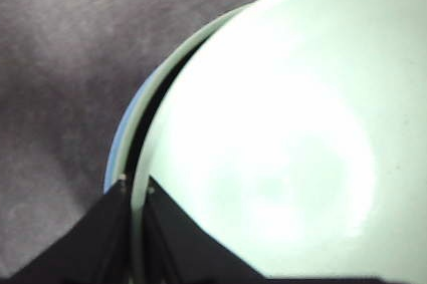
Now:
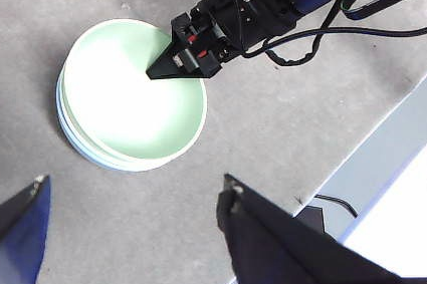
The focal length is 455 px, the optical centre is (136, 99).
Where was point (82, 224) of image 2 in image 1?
out of view
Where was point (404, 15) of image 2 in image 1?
out of view
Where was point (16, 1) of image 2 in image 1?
out of view
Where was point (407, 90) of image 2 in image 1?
out of view
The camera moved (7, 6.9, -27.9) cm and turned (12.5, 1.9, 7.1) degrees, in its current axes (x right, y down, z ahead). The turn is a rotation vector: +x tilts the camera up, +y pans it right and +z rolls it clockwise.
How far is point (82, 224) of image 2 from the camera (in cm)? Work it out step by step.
Match in image 1: out of view, so can't triangulate
Depth ≈ 42.7 cm
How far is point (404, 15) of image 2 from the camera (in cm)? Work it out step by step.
Match in image 1: out of view, so can't triangulate
Depth ≈ 65.8 cm
